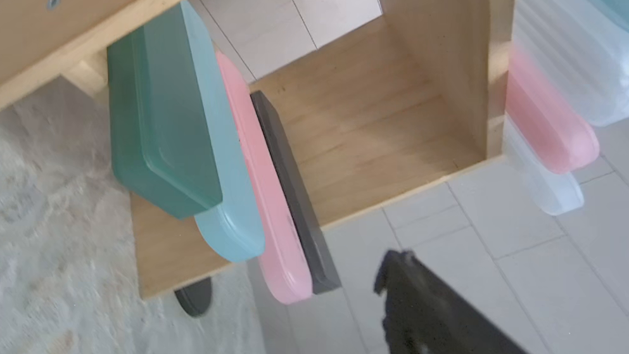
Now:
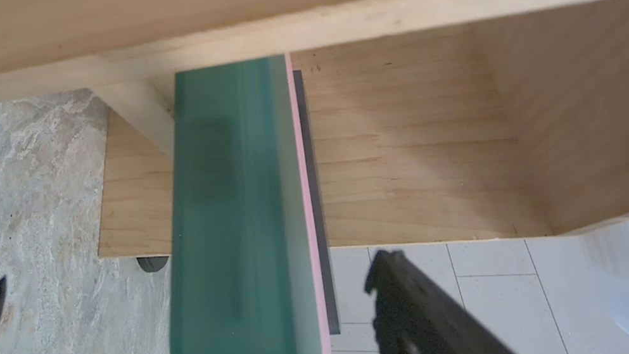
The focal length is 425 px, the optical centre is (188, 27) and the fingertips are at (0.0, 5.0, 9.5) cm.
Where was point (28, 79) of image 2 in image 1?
[32, 74]
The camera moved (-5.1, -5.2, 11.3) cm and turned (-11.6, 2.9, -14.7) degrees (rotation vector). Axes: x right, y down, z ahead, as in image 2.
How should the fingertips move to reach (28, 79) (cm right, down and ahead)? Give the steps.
Match in image 1: (32, 74)
Lens distortion: small
Corrected for the turn = (32, 74) rotated by (11.6, -2.9, 14.7) degrees = (10, -57)
Parallax in y = -57 - 79 = -136 px
Pixels from centre = -57 - 27 = -84 px
Depth = (focal length * move down - pixels from centre * move ahead) / parallax = (425 * (-5.2) - (-84) * 11.3) / (-136) = (-2210 - (-949.2)) / (-136) = -1260.8 / (-136) = 9.3 cm
Right of the camera = (x - centre x) * depth / focal length = (28 - 188) * 9.3 / 425 = -3.5 cm
Down from the camera = (y - centre y) * depth / focal length = (79 - 27) * 9.3 / 425 = 1.1 cm
From the fingertips = (right, down, depth) - fingertips = (-3.5, 1.1, 9.3) - (0.0, 5.0, 9.5) = (-3.5, -3.9, -0.2) cm
Between the fingers? no
